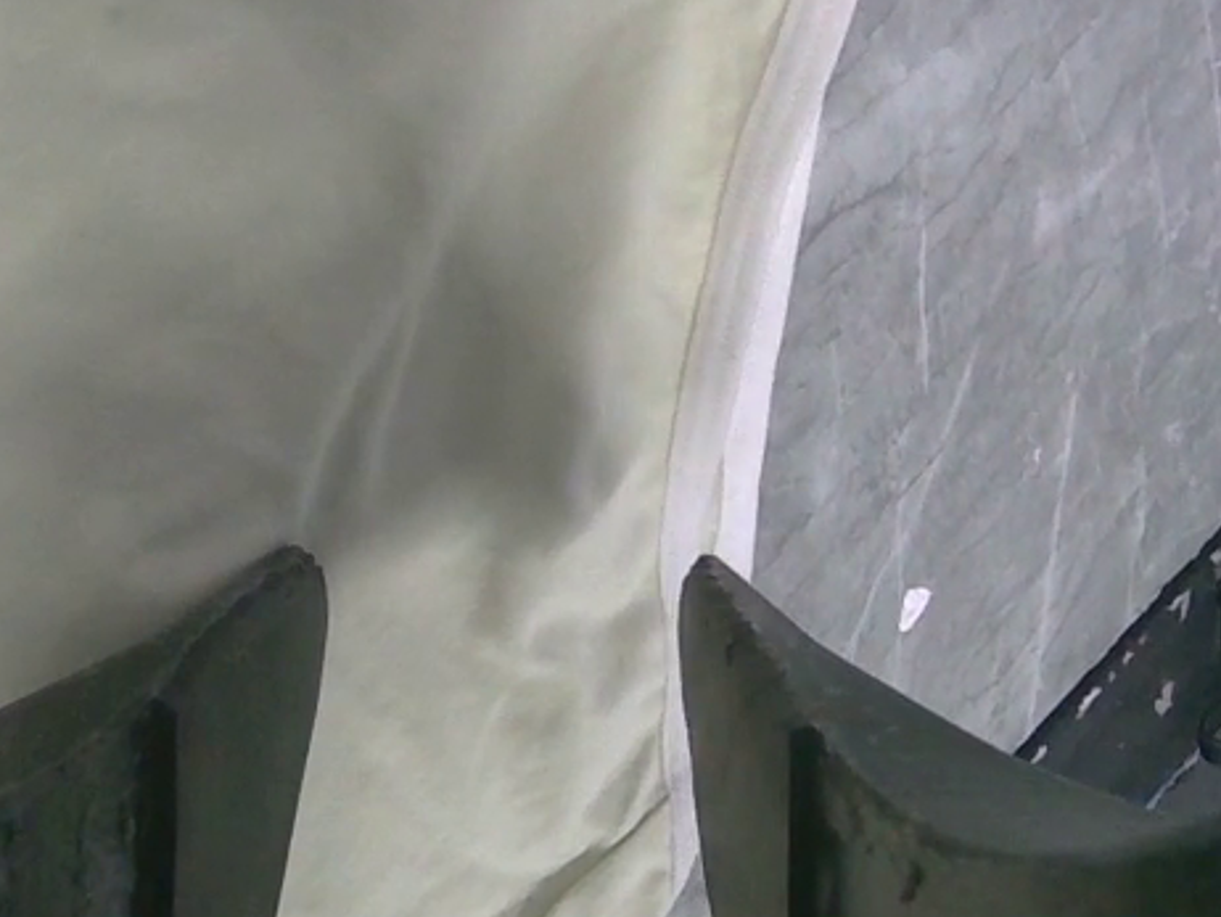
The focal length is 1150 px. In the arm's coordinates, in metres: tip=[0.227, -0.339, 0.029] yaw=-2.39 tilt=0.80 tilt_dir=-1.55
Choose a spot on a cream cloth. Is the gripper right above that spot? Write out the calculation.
Cream cloth: pixel (112, 183)
Spot straight below the gripper: (452, 540)
Offset right in the image: about -0.041 m
Offset up in the image: about 0.051 m
Image right, in the arm's axes = (cos(yaw), sin(yaw)) = (cos(-2.39), sin(-2.39)) = (-0.731, -0.683)
Image up, in the arm's axes = (-sin(yaw), cos(yaw)) = (0.683, -0.731)
Move = offset right * image right + offset up * image up = -0.041 * (-0.731, -0.683) + 0.051 * (0.683, -0.731) = (0.065, -0.009) m
New position = tip + move = (0.227, -0.339) + (0.065, -0.009) = (0.292, -0.348) m
Length of the move = sqrt(0.065^2 + (-0.009)^2) = 0.066 m
Lined up (within 0.02 m)? 0.066 >= 0.02, so no
